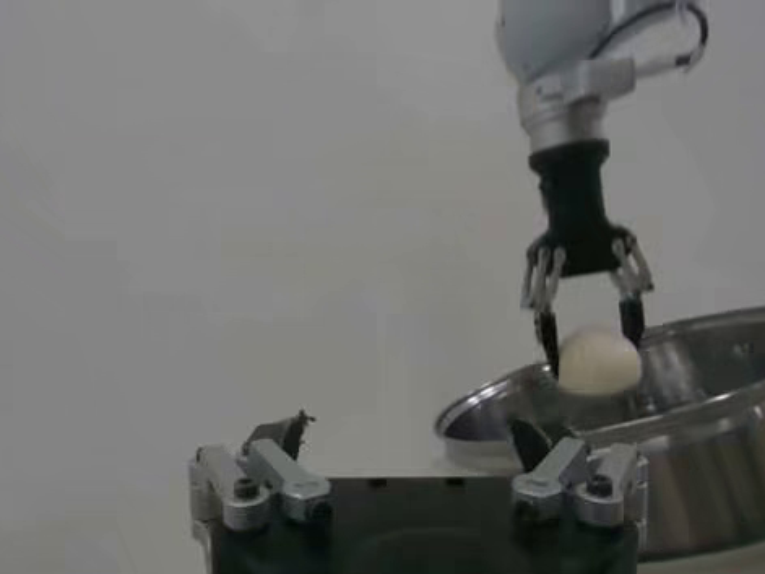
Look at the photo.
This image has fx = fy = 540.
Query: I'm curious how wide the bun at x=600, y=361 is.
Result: ~2.4 inches
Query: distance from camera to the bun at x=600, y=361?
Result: ~16.8 inches
